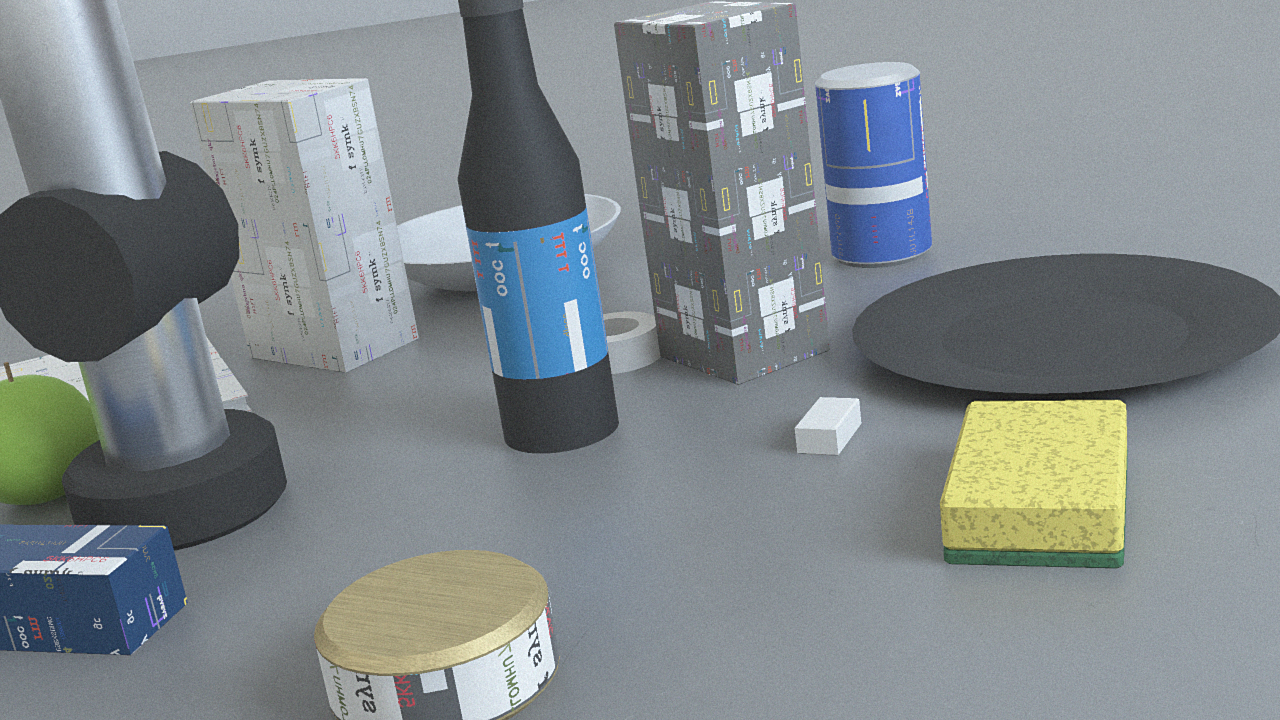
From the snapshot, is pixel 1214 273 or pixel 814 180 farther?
pixel 814 180

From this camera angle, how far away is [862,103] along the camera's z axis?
3.033 feet

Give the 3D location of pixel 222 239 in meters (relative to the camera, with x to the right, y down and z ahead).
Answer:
(-0.198, -0.057, 0.709)

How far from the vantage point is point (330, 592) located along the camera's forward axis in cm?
63.3

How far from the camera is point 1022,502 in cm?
56.5

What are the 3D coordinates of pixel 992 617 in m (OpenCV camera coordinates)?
(0.128, 0.093, 0.541)

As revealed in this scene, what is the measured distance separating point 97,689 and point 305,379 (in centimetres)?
34.7

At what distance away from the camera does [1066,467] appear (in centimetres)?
58.7

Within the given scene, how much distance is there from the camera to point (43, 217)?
2.127 feet

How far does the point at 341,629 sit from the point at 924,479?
26.9 centimetres

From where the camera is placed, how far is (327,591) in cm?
63.4

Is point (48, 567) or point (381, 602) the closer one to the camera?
point (381, 602)

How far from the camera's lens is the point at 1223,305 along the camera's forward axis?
2.565 ft

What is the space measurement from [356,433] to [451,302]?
0.230 meters

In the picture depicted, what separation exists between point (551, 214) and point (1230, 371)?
13.29 inches

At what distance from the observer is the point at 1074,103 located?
1.356 metres

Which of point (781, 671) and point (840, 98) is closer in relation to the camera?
point (781, 671)

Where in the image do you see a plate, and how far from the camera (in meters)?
(1069, 323), 0.807 meters
